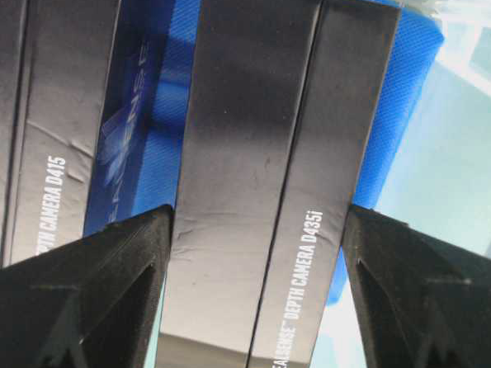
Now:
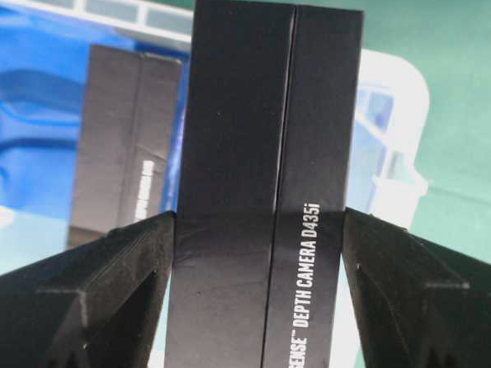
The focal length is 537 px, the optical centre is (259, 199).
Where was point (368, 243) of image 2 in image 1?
on the gripper
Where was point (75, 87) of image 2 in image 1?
out of view
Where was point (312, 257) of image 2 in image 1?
moved
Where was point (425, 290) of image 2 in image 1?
on the gripper
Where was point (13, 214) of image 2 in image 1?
out of view
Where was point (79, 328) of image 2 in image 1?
on the gripper
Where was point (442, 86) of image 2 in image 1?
out of view
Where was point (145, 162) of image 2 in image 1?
[48, 164]
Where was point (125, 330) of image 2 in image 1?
on the gripper
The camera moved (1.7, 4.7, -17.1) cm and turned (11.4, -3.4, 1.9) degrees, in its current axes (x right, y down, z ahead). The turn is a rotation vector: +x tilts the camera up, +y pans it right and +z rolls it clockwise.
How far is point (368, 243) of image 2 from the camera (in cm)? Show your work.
Same point in image 1: it moves with the camera, so can't triangulate
Depth by eye ≈ 12.2 cm
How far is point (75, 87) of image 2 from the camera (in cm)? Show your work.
Same point in image 1: out of view, so can't triangulate
Depth by eye ≈ 42.0 cm
